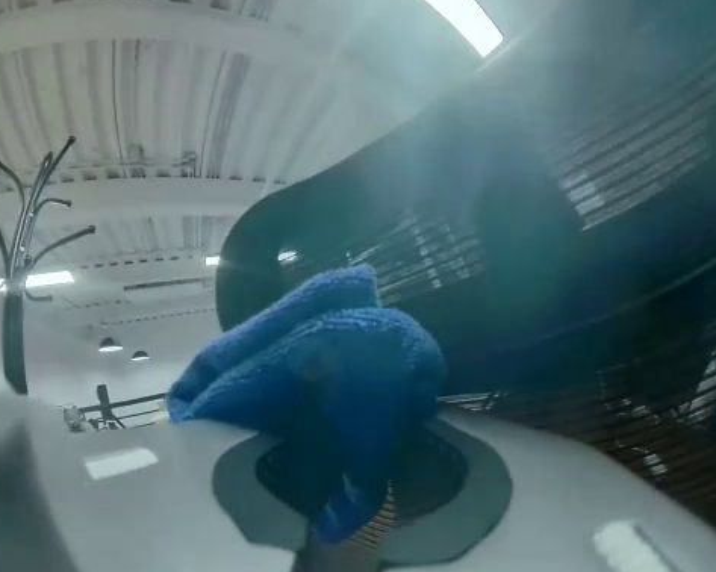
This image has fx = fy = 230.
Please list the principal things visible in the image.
Blue cloth, pale surface, dark object, coat stand, ceiling lights
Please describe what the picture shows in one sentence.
A folded blue cloth is held above a pale, glossy surface, with a large dark object to the right and a white ribbed ceiling with lights overhead.
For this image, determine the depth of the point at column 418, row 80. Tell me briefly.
Close to 1.57 m.
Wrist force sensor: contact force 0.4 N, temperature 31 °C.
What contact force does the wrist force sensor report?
0.4 N
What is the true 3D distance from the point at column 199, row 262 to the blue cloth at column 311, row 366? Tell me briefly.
Just about 4.61 m.
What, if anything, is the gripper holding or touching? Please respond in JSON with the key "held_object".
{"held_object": "blue cloth"}
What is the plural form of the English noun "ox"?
Oxen
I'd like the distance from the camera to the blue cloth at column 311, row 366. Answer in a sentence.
It's 0.06 m away.
